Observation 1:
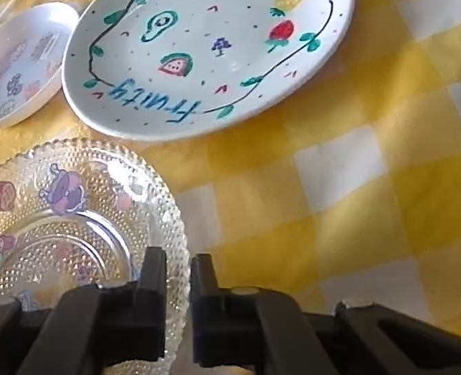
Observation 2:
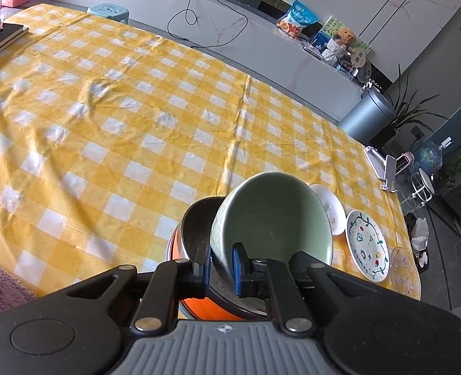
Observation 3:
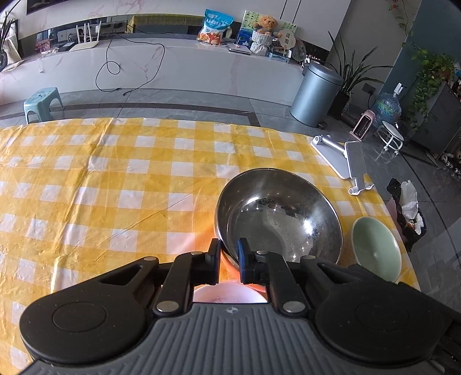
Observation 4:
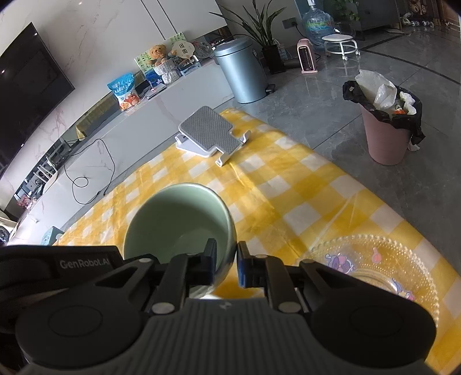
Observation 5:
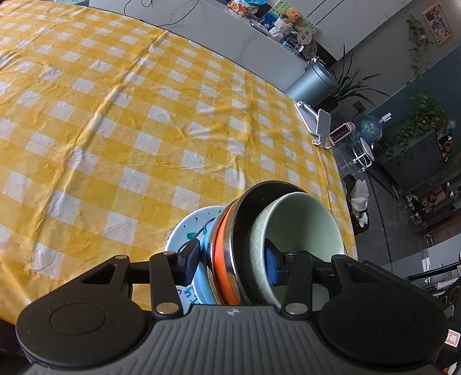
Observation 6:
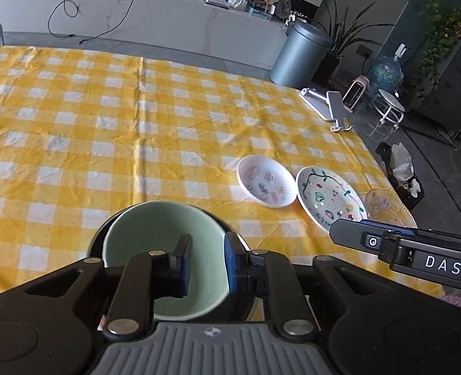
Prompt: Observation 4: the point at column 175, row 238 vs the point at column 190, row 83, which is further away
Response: The point at column 190, row 83 is deeper.

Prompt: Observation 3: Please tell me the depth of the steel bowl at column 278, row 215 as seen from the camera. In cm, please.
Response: Its depth is about 21 cm.

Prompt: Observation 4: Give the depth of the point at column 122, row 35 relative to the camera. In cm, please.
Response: Around 106 cm.

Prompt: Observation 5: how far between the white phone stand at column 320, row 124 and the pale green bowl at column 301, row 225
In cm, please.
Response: 41 cm or so.

